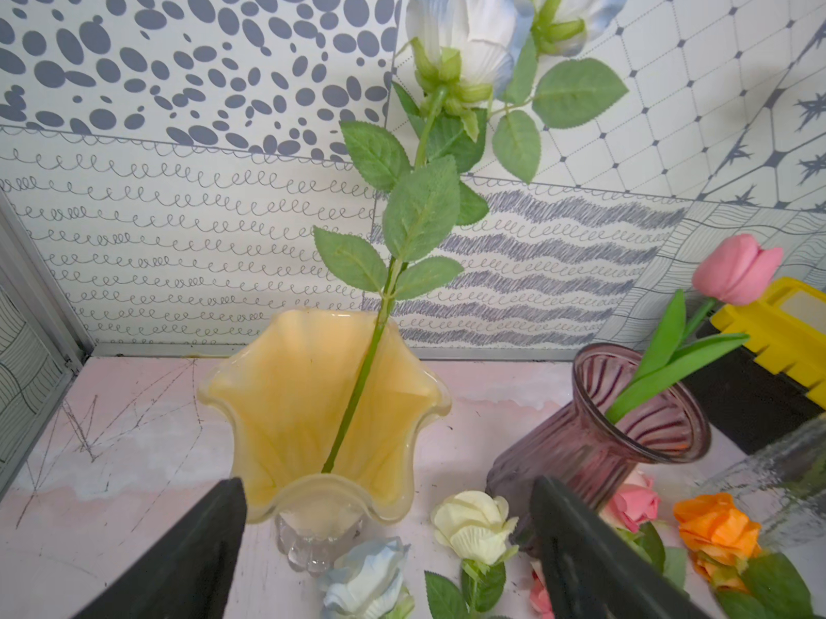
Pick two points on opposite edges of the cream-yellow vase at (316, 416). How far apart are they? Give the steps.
True size ~ 13.3 cm
Edges: (255, 340), (399, 519)
Size in the image = sqrt((399 - 255)**2 + (519 - 340)**2) = 230 px
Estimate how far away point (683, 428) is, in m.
0.262
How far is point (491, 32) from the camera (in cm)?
19.4
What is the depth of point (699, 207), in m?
0.458
